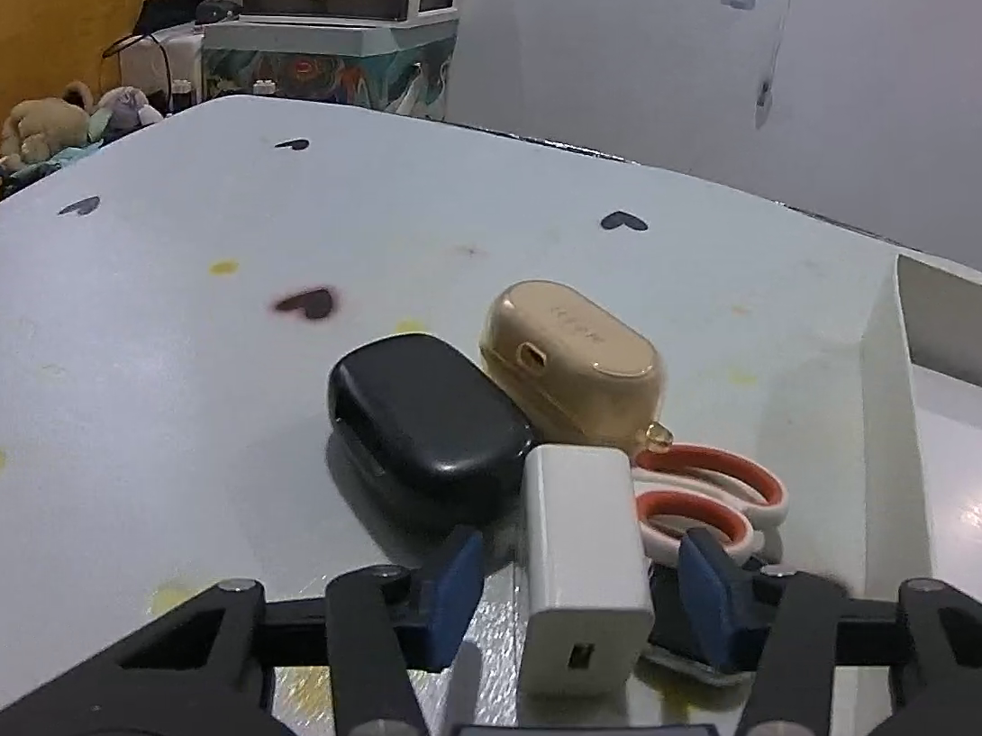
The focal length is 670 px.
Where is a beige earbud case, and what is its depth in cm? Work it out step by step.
Location: (571, 359)
Edges: (487, 313), (669, 440)
Size in pixels = sqrt((669 - 487)^2 + (440 - 313)^2) = 222 px
Physical size: about 7.7 cm
Distance from the camera = focal length * physical size / size in pixels = 670 * 7.7 / 222 = 23.2 cm
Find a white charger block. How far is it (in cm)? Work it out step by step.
Location: (582, 585)
Edges: (524, 570), (646, 573)
Size in pixels = sqrt((646 - 524)^2 + (573 - 570)^2) = 122 px
Physical size: about 2.8 cm
Distance from the camera = focal length * physical size / size in pixels = 670 * 2.8 / 122 = 15.4 cm
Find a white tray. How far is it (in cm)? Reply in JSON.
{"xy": [900, 413], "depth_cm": 21.9}
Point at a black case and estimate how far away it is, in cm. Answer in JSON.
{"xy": [427, 422], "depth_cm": 19.5}
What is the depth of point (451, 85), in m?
1.132
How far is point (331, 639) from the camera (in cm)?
8.0
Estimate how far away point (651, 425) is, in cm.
22.5
